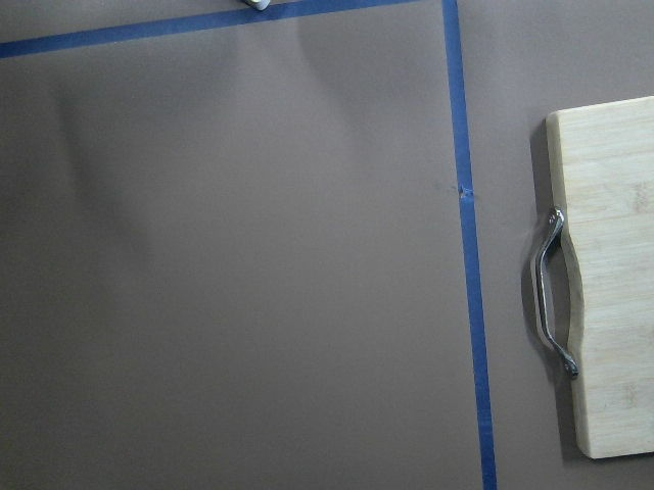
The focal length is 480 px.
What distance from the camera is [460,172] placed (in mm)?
322

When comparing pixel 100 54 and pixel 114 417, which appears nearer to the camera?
pixel 100 54

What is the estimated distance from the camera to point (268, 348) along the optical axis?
1.111ft

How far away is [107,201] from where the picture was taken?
0.334 metres

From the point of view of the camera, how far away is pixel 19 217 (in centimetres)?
33.7

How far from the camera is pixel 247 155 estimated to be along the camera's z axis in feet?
1.074

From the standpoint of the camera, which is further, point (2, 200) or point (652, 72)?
point (2, 200)

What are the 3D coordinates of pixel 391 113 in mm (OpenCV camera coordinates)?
(43, -90, 321)

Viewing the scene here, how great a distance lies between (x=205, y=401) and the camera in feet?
1.128

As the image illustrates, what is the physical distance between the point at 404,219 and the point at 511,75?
4.67 inches

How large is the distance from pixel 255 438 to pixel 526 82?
1.019ft

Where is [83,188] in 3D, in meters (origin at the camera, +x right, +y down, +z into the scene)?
(-0.171, -0.042, 0.334)

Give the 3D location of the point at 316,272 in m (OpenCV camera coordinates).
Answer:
(-0.008, 0.017, 0.333)

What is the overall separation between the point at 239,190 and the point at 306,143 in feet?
0.184

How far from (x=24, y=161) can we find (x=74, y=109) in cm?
5.2

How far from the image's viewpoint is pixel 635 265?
0.310 metres

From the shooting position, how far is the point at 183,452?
347 millimetres

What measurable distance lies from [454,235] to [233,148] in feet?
0.535

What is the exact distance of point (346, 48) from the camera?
31.8 cm
